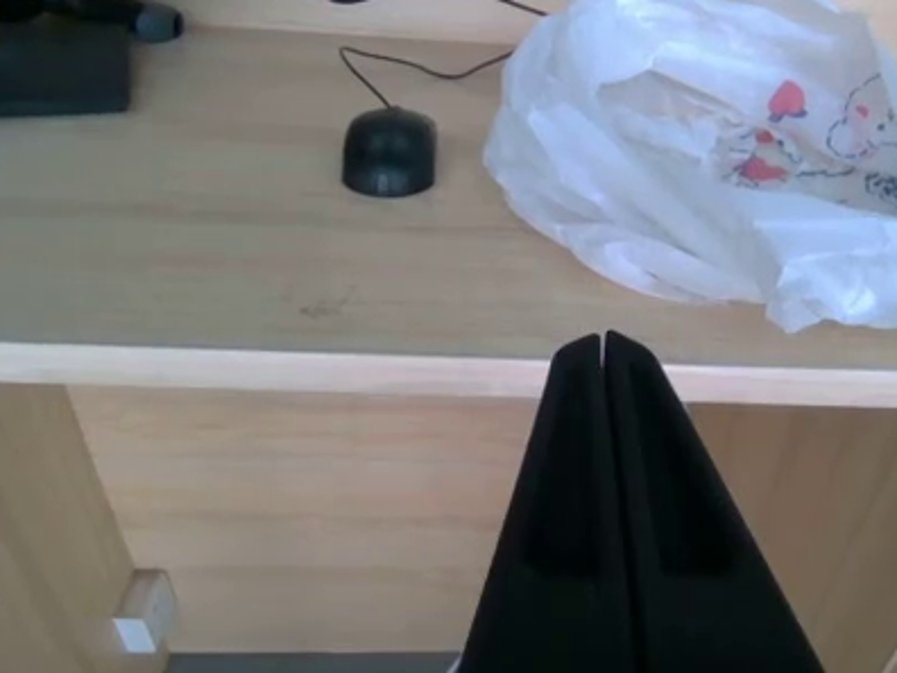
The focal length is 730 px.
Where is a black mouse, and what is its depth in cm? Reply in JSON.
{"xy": [393, 132], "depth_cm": 41.0}
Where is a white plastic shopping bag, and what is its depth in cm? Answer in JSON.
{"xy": [719, 150], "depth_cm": 50.1}
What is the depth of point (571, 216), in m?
0.354
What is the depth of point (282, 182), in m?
0.407
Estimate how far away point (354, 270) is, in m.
0.329
